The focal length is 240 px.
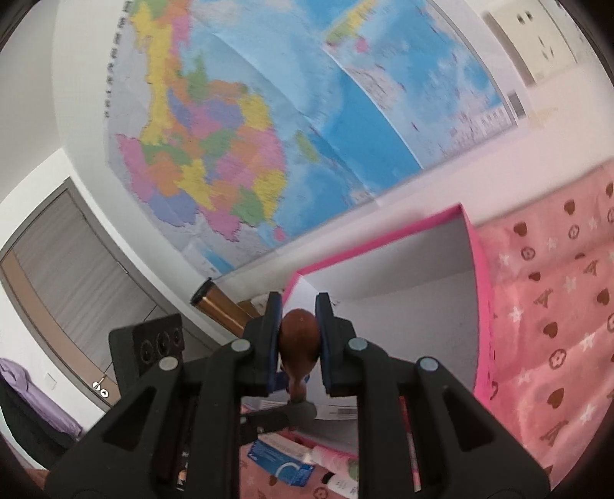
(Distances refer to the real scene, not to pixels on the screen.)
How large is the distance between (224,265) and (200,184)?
0.881 feet

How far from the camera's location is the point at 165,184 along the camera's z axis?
20.55 inches

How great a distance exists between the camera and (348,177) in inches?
11.40

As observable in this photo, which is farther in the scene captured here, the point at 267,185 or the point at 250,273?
the point at 250,273

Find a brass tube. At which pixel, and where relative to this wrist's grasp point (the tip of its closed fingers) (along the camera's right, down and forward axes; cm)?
(219, 307), offset (-19.2, 12.2, 41.1)

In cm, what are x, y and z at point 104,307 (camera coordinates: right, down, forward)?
(-121.0, 41.1, 107.4)

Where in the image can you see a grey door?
[77,265]

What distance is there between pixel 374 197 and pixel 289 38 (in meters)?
0.224

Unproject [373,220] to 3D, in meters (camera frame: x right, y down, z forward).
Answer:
(0.105, -0.029, 0.317)

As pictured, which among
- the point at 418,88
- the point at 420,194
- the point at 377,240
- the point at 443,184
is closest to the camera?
the point at 418,88

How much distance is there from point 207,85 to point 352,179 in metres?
0.257

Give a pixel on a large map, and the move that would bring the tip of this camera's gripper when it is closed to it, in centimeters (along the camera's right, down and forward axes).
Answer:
(238, 146), offset (-9.3, -18.4, 20.7)

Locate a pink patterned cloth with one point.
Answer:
[545,307]

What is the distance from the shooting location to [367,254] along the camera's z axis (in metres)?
0.308

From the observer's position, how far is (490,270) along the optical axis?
0.721 ft

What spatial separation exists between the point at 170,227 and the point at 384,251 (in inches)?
25.37

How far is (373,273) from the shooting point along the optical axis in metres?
0.329

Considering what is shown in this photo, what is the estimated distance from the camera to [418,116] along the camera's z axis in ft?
0.648

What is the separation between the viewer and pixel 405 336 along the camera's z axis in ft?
0.873

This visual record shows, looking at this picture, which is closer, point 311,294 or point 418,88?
point 418,88

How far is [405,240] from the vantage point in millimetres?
265

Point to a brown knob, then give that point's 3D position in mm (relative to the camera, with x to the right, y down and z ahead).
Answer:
(299,337), at (1, 38, 88)

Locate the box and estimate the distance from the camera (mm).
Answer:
[480, 291], 133 mm
